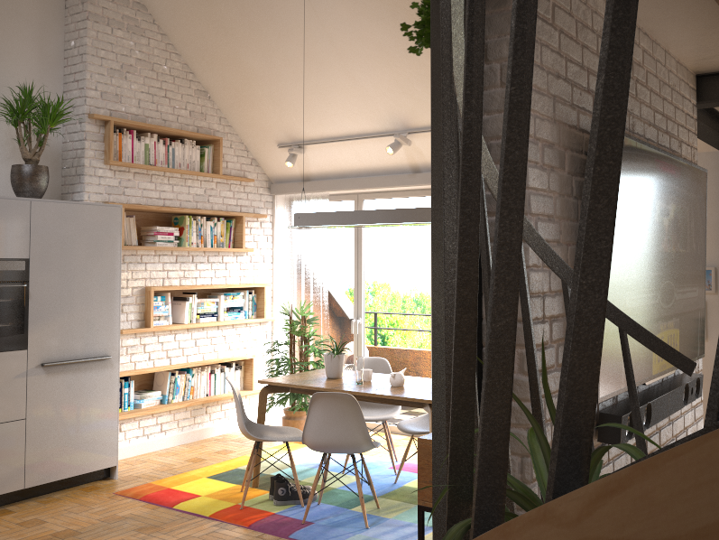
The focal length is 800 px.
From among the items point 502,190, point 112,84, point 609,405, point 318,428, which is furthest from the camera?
point 112,84

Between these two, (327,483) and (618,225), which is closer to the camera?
(618,225)

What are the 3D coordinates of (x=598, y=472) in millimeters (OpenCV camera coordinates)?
(409, 346, 1397)

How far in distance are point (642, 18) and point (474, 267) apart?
7.05 feet

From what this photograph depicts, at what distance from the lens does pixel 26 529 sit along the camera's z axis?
15.7ft

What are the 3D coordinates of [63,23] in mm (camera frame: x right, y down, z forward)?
(-2394, -1987, 6332)

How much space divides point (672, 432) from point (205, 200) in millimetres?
4897

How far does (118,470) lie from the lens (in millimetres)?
6139

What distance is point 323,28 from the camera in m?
6.12

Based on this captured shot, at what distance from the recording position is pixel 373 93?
21.3ft

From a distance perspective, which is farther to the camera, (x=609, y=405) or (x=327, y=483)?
(x=327, y=483)

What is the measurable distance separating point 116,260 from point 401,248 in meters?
2.72

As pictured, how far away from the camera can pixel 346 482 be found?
18.9 ft

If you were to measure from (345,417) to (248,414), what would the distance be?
3.20 m

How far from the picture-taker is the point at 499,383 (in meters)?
1.10

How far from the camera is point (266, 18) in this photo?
6255 mm

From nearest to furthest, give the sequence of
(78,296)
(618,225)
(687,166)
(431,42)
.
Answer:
(431,42)
(618,225)
(687,166)
(78,296)

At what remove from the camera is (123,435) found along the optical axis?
21.5ft

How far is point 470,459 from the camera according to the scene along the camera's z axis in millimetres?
1330

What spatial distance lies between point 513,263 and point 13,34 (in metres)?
5.94

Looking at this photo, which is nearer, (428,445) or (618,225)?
(618,225)

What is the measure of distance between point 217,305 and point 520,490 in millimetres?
6310

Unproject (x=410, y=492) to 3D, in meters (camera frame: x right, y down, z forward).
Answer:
(0.34, 1.51, 5.54)
